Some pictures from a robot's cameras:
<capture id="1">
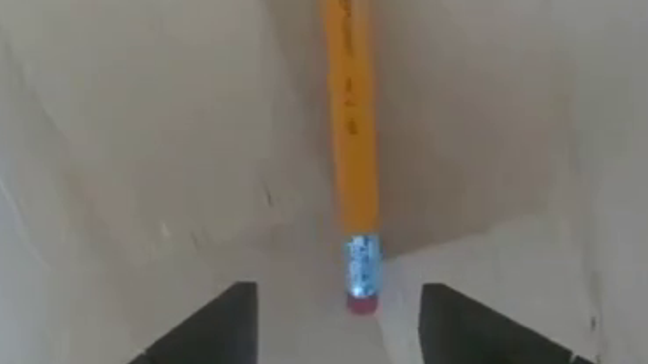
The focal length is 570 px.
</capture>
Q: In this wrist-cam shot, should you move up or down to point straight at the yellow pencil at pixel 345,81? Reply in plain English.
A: Direction: up.
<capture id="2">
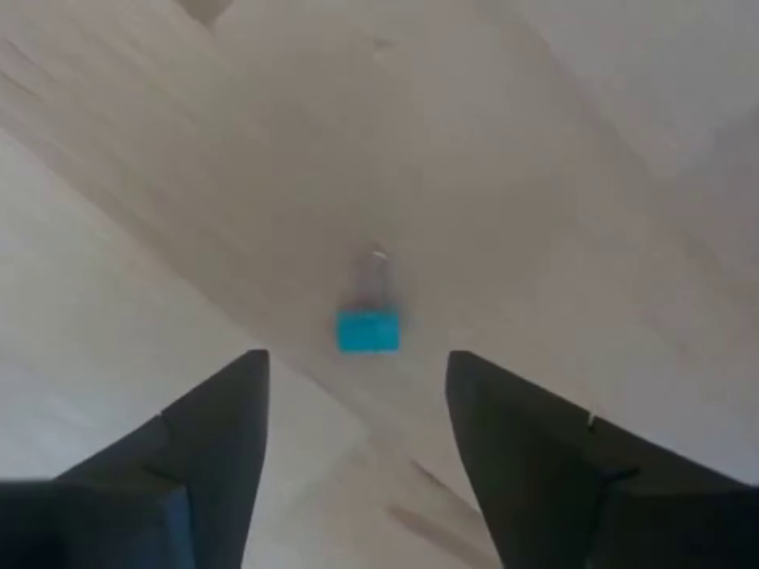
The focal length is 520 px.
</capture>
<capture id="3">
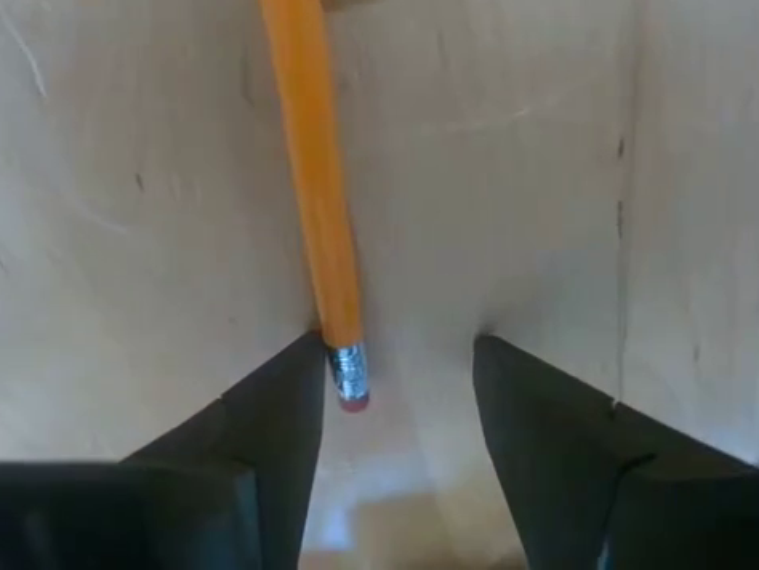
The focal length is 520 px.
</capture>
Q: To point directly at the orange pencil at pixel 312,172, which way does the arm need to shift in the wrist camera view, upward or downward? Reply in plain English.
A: Up, in the camera frame.
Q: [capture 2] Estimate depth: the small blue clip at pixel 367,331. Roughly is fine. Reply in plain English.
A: Roughly 12 cm from the viewpoint.
